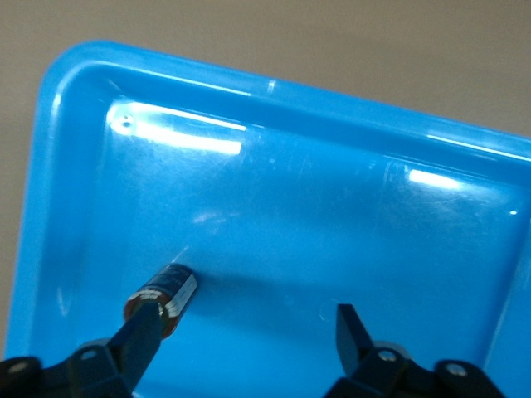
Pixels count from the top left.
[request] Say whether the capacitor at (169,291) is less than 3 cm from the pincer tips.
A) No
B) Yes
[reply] A
